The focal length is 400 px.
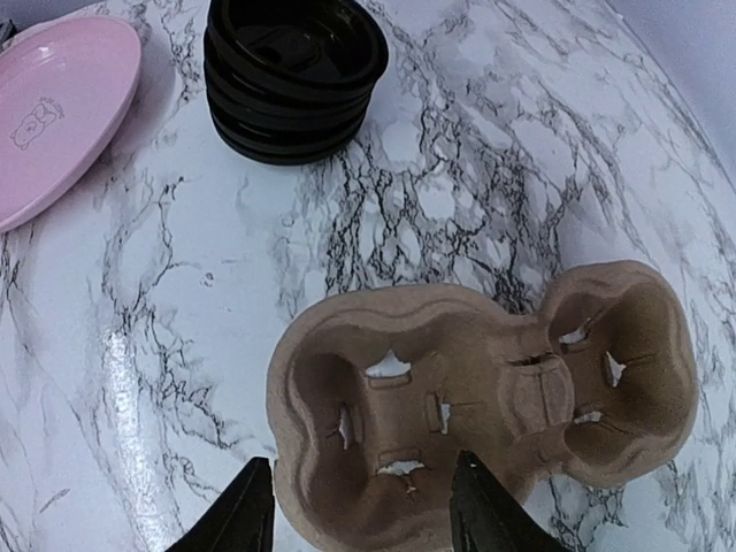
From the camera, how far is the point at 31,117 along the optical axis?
20.9cm

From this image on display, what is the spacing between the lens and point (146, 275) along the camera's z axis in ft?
0.61

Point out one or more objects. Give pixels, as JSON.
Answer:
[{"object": "brown carrier", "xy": [483, 391]}]

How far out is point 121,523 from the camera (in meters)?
0.14

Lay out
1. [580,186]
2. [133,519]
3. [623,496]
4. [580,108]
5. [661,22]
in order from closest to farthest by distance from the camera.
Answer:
1. [133,519]
2. [623,496]
3. [580,186]
4. [580,108]
5. [661,22]

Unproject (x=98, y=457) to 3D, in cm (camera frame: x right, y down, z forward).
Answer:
(-13.0, 9.2, 15.4)

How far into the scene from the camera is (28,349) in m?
0.17

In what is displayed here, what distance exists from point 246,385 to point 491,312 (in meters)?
0.12

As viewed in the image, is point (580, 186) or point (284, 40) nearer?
point (284, 40)

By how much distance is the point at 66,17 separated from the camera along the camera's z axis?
0.26 meters

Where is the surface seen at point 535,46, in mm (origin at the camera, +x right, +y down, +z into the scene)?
(154, -198, 284)

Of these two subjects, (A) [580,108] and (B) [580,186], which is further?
(A) [580,108]

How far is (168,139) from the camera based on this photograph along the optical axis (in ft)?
0.71

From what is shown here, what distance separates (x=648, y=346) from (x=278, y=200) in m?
0.19

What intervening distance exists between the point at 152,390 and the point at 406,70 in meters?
0.25

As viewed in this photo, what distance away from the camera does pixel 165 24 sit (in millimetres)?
254

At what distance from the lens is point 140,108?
0.731 ft

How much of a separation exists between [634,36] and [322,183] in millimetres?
429
